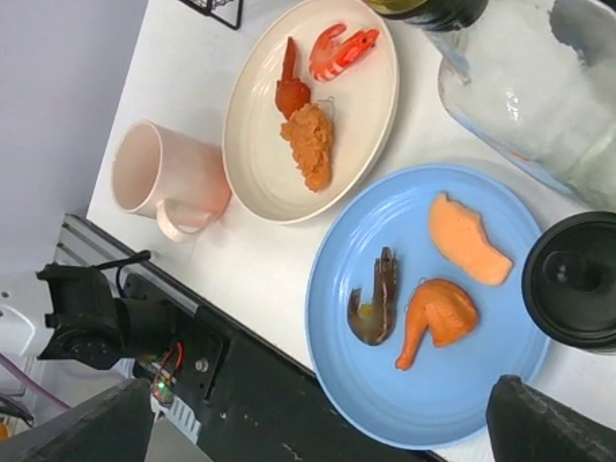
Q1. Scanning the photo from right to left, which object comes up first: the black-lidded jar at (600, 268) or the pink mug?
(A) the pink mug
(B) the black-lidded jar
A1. B

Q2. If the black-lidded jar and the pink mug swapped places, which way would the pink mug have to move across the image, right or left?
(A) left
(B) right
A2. B

